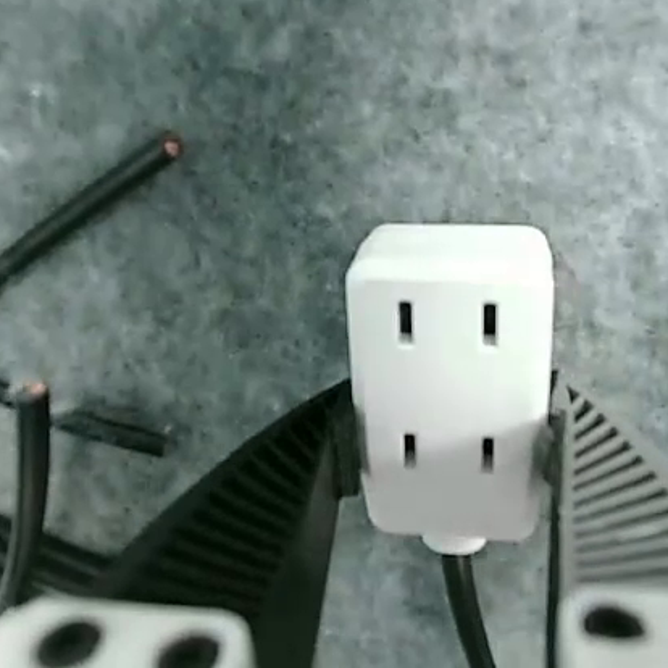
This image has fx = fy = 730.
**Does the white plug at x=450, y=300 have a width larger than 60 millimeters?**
Nope.

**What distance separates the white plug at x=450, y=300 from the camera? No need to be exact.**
10 centimeters.

